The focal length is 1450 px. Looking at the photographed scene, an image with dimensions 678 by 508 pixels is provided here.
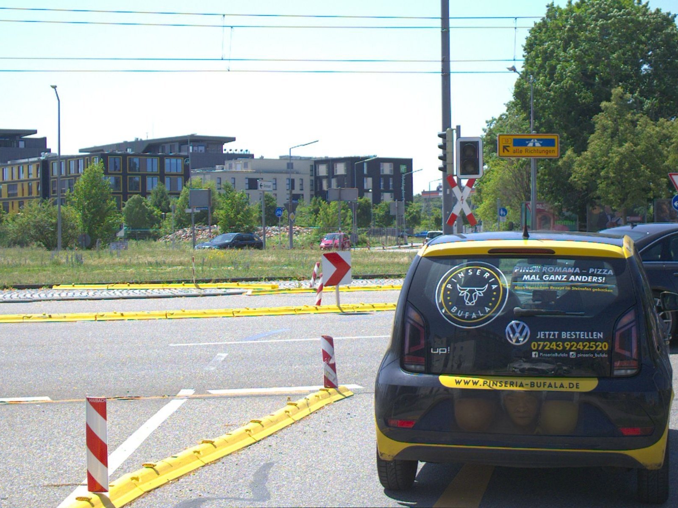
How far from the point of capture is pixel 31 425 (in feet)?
36.2

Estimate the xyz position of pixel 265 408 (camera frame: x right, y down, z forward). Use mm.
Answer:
(-611, 1270, 11981)

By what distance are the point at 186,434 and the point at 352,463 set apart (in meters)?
1.67

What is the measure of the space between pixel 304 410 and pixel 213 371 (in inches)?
136

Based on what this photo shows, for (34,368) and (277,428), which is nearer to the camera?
(277,428)

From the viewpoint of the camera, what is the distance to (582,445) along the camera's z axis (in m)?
7.36

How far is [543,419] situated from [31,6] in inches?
145

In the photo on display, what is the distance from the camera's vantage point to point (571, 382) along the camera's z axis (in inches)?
293

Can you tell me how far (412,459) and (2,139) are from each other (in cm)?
297

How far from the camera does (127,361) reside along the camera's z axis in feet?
51.1

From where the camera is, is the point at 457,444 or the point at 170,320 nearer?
the point at 457,444

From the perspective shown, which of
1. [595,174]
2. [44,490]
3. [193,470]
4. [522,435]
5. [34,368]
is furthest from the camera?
[595,174]

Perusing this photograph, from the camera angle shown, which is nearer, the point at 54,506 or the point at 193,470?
the point at 54,506

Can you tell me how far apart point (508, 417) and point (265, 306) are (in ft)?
54.2

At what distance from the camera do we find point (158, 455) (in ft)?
31.7

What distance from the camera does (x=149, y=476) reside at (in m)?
8.28

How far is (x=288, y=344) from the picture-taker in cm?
1749

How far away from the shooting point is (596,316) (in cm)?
811

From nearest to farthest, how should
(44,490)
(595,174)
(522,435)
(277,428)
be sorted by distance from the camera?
(522,435), (44,490), (277,428), (595,174)

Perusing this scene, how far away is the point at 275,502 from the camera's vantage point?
8.08m

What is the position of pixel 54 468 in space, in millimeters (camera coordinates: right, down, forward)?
(-1763, 1323, 9009)

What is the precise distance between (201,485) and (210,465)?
0.65 m

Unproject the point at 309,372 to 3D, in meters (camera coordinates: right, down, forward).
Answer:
(-0.29, 1.18, 14.60)
